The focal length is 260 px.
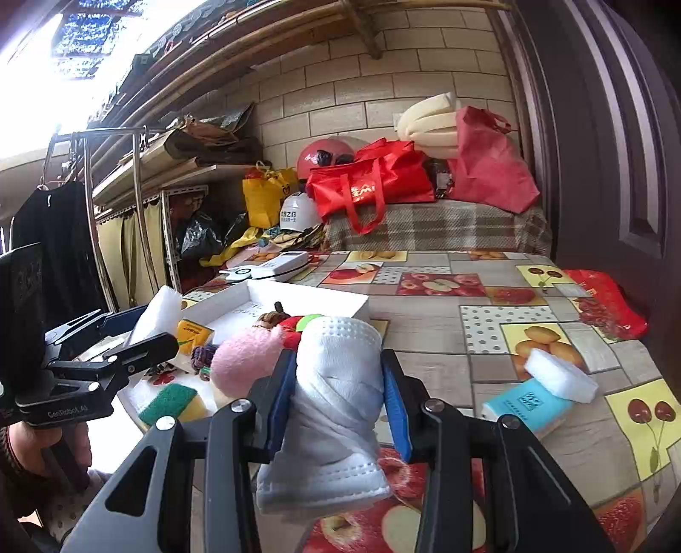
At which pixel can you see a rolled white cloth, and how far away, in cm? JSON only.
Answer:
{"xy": [336, 409], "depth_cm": 8.6}

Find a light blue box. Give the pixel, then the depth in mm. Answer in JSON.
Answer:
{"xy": [526, 404], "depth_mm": 151}

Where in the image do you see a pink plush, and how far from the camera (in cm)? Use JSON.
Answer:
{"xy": [247, 357], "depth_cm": 19.7}

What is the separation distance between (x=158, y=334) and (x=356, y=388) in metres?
0.134

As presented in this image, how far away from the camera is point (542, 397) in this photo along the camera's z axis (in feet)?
0.494

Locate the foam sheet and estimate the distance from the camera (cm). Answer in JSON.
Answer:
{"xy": [155, 313], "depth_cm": 15.1}

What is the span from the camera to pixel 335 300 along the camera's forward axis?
368 millimetres

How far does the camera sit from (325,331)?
0.105m

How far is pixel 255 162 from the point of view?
109.5 centimetres

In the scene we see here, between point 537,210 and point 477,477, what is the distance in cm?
73.9

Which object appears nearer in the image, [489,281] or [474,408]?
[474,408]

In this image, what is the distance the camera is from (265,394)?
0.080 meters

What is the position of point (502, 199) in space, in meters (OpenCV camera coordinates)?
(0.462, -0.248, 0.598)

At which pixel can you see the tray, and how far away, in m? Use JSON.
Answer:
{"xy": [307, 296], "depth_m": 0.396}

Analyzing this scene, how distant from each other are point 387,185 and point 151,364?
2.415 ft

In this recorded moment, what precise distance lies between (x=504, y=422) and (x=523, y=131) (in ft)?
3.416

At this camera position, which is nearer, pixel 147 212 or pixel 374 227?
pixel 374 227

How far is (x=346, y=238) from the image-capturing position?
2.820ft

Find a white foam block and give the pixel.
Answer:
(560, 377)

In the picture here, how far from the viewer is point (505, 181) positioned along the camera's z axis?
579 millimetres

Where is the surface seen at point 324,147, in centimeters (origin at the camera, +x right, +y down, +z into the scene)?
(-5.0, -53.4, 89.2)

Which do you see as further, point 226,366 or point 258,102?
point 258,102

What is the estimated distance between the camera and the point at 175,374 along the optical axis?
0.268 m
